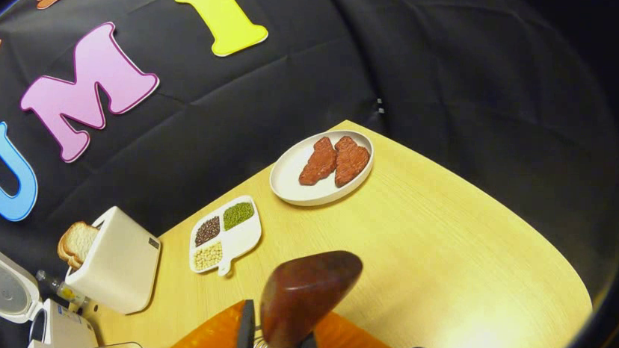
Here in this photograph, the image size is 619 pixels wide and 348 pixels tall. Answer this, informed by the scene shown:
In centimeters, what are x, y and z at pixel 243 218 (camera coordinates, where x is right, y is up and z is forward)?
(-11.9, -9.1, 41.5)

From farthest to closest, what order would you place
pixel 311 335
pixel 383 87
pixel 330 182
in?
pixel 383 87 > pixel 330 182 > pixel 311 335

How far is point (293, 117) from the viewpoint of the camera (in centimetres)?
69.4

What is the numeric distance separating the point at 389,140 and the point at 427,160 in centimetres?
10.4

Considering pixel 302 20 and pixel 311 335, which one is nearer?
pixel 311 335

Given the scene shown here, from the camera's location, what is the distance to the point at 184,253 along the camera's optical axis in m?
0.41

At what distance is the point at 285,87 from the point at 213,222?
463mm

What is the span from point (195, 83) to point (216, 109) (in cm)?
10.1

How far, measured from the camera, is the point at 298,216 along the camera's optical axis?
38.7cm

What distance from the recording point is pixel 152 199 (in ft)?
1.87

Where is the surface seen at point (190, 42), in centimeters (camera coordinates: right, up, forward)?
(-28.1, 39.9, 47.4)

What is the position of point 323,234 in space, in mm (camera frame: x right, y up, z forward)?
(22, -99, 335)

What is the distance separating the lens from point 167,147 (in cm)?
54.7

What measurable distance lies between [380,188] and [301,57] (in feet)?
1.67

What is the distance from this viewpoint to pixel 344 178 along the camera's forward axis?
39.3 cm

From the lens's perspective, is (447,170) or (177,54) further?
(177,54)

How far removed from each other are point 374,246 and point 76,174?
0.74m

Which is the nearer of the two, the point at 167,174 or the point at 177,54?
the point at 177,54

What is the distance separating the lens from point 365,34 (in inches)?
24.60

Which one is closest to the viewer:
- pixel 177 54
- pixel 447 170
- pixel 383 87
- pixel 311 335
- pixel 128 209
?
pixel 311 335

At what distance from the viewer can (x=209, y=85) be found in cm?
54.6

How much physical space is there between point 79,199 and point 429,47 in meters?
1.09

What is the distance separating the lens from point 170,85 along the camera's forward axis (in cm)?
49.4
